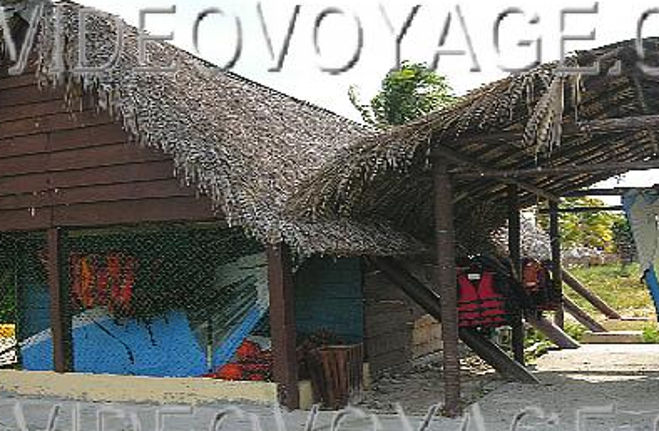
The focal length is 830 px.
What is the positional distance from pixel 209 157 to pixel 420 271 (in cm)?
411

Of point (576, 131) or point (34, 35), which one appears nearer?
point (576, 131)

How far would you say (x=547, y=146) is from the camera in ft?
24.0

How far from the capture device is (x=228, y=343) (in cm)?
885

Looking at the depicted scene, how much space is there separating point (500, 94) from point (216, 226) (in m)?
3.62

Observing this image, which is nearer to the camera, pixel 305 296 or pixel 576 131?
pixel 576 131

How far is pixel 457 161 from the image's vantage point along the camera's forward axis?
23.0ft

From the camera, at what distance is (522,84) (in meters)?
5.94

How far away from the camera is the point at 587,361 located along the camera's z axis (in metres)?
9.83

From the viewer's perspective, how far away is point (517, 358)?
9.07 metres

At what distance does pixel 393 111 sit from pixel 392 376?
533 inches

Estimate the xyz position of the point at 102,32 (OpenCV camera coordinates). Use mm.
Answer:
(-2153, -1744, 8272)

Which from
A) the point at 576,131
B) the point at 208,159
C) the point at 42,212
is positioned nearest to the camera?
the point at 576,131

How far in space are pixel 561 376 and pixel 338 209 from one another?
3.07m

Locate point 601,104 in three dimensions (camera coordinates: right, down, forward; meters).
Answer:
(2.37, -0.97, 7.12)

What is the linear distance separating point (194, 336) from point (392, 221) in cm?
248

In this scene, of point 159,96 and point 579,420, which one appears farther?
point 159,96

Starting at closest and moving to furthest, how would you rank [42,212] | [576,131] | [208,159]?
[576,131] < [208,159] < [42,212]

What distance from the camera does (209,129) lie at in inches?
307

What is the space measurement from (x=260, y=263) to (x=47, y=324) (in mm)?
3263

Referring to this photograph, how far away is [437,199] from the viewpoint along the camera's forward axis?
6.97 m

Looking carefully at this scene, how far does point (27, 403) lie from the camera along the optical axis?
28.5 ft

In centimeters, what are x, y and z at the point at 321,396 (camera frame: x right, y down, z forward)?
(-7, 166, 755)
